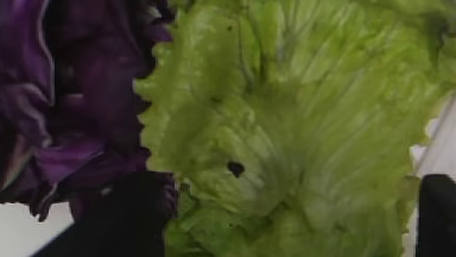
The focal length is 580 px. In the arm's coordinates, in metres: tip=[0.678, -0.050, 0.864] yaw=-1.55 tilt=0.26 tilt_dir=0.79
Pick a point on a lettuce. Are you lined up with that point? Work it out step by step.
Lettuce: at (309, 63)
Going straight down, the gripper lands at: (320, 136)
Offset right in the image ≈ -0.005 m
Offset up in the image ≈ 0.021 m
Image right, in the arm's axes = (cos(yaw), sin(yaw)) = (cos(-1.55), sin(-1.55)) = (0.021, -1.000)
Image up, in the arm's axes = (-sin(yaw), cos(yaw)) = (1.000, 0.021)
Move = offset right * image right + offset up * image up = -0.005 * (0.021, -1.000) + 0.021 * (1.000, 0.021) = (0.021, 0.005) m
Target = tip + move = (0.678, -0.050) + (0.021, 0.005) = (0.699, -0.045) m
Distance to move = sqrt(0.021^2 + 0.005^2) = 0.022 m
Lined up (within 0.02 m)? 0.022 >= 0.02, so no
